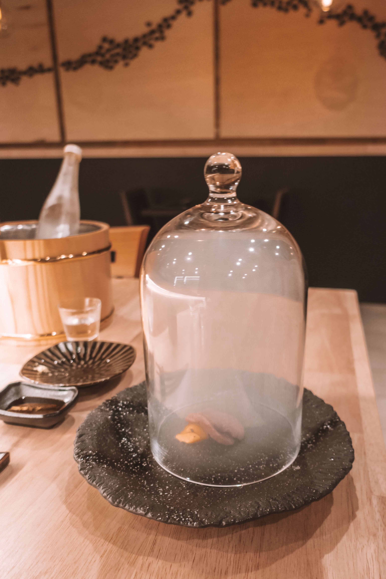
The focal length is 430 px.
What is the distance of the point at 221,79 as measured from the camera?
2.62 m

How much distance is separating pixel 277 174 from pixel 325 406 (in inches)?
93.5

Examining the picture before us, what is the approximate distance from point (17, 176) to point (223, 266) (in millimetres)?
3224

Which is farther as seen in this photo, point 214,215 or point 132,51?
point 132,51

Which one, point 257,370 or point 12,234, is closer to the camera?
point 257,370

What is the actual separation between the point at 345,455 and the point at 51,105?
3151 millimetres

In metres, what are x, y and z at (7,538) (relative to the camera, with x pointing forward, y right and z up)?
(0.37, -0.16, -0.22)

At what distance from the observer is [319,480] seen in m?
0.38

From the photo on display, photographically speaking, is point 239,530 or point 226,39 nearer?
point 239,530

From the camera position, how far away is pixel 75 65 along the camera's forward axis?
2867 mm

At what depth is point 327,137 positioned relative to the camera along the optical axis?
2.56 m

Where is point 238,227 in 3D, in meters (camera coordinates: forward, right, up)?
(0.42, 0.04, 0.06)

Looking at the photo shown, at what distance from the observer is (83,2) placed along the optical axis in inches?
109

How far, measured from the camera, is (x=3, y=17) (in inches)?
107

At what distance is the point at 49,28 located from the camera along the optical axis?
2.87 m

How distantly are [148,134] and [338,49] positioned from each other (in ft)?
4.08

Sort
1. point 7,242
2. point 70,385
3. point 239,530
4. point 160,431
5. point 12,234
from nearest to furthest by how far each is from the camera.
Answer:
1. point 239,530
2. point 160,431
3. point 70,385
4. point 7,242
5. point 12,234

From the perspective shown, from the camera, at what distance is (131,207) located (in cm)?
235

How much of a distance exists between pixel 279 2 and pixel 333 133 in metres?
0.80

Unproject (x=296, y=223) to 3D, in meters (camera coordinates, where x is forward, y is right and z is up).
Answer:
(2.74, 0.67, 0.42)

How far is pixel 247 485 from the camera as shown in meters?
0.39

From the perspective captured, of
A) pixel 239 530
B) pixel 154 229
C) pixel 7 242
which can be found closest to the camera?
pixel 239 530

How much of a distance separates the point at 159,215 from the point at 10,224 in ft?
4.44
